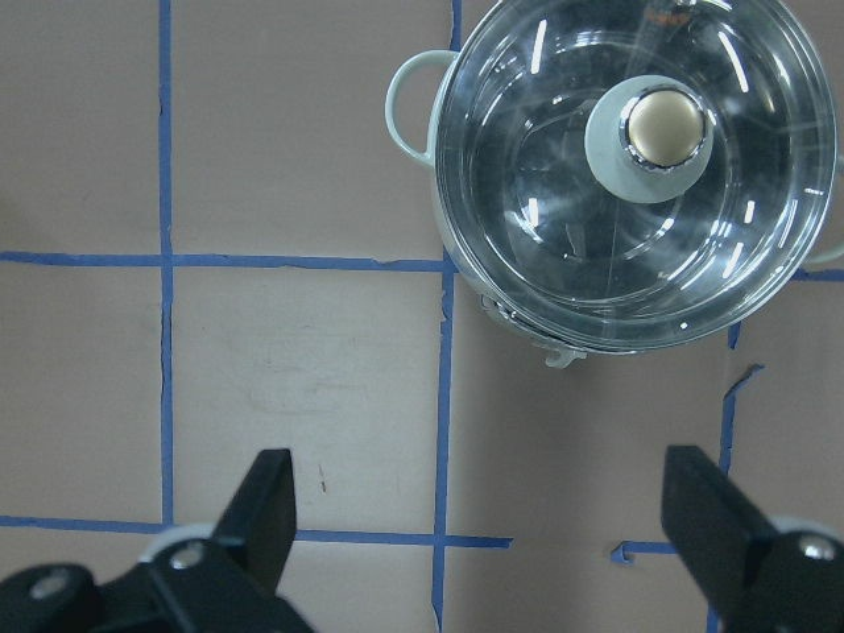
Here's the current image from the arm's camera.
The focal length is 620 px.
The side-to-side move that centers the gripper on the lid at (637,148) is 3.4 in right.
Along the tool axis, the lid at (637,148) sits beyond the tool tip by 6.9 in.
